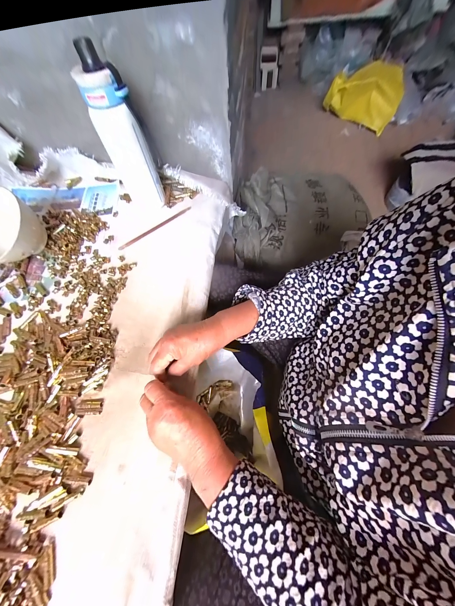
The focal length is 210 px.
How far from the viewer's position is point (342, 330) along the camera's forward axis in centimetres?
27.6

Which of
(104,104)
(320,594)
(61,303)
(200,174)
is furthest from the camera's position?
(200,174)

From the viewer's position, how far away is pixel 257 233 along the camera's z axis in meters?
0.706

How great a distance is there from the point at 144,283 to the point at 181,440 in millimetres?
296

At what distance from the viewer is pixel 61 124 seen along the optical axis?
1.436 ft

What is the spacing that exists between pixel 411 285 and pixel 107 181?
670mm

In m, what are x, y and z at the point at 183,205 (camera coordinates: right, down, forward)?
(-0.101, -0.226, 0.489)

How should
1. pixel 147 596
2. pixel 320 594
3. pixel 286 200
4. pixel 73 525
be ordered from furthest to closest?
pixel 286 200 > pixel 73 525 > pixel 147 596 > pixel 320 594

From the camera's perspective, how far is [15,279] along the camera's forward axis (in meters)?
0.448

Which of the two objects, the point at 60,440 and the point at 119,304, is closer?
the point at 60,440

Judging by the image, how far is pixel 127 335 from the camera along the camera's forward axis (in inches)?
15.31

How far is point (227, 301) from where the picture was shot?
1.402 ft

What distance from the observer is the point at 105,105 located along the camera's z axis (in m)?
0.316

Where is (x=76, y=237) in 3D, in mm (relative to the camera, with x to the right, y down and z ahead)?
(-334, -145, 466)

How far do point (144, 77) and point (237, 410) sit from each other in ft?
2.313

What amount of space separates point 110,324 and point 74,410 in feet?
0.478

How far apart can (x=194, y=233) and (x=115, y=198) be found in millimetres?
234

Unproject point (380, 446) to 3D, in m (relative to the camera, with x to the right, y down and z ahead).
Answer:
(0.142, 0.133, 0.196)

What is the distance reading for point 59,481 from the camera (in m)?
0.298

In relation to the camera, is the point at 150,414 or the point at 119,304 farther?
the point at 119,304

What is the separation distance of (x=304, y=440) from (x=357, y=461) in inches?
3.47

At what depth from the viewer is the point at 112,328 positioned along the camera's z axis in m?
0.391

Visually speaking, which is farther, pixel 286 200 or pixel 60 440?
pixel 286 200
